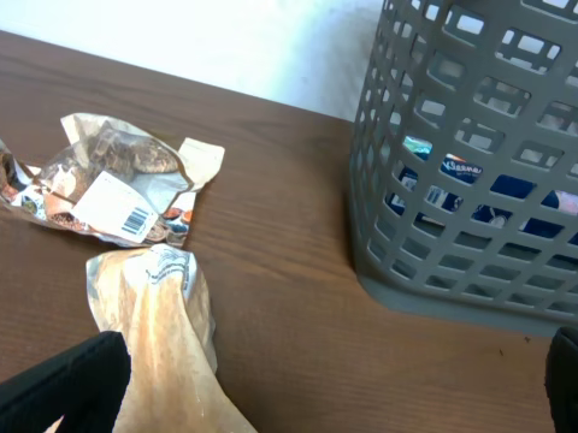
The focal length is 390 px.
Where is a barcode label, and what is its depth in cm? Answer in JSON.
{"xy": [111, 208], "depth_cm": 27.2}
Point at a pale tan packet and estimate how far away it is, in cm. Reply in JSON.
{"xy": [148, 290], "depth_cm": 21.5}
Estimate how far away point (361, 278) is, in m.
0.334
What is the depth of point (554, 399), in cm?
7.3
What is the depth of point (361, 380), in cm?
26.5
